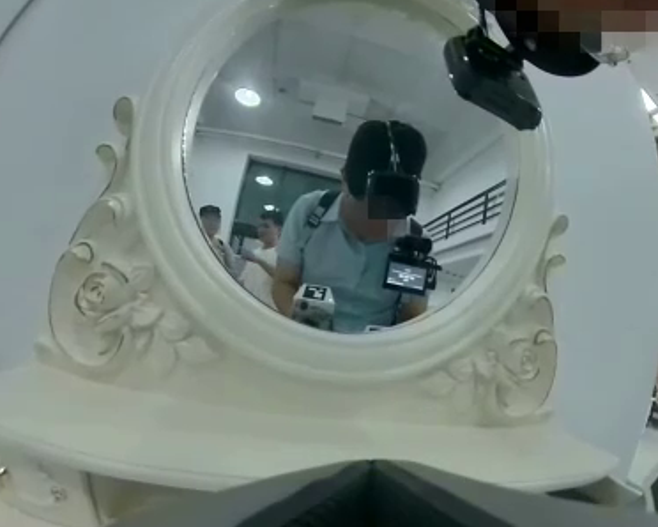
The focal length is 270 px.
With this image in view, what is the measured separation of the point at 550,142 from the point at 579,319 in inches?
11.28

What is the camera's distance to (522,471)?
6.20 inches

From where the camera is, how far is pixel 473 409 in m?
0.266

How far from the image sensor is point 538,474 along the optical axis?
0.148 metres

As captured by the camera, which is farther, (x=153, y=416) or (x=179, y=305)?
(x=179, y=305)

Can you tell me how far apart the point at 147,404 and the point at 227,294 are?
0.440 feet

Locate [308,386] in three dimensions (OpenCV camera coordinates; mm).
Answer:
(-23, 124, 253)

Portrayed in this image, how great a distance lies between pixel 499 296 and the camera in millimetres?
275

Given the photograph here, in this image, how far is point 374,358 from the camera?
0.823 feet

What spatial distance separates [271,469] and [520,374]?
0.986ft

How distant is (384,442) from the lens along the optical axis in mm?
213

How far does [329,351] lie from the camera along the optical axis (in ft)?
0.815

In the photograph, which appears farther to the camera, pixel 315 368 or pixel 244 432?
pixel 315 368

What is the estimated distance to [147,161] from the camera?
0.260 m

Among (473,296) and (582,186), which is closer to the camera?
(473,296)

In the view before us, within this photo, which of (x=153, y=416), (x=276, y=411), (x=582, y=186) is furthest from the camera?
(x=582, y=186)

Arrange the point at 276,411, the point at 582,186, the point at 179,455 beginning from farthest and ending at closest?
the point at 582,186
the point at 276,411
the point at 179,455

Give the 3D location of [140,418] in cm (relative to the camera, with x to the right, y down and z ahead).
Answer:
(-17.0, 12.3, 18.5)

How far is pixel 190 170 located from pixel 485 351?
0.413 m

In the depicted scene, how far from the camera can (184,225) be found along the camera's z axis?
0.847ft

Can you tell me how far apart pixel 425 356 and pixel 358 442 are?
11.5cm

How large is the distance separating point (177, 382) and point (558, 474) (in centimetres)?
39.9

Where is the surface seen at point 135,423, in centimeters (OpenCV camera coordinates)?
(-16.8, 12.1, 17.4)
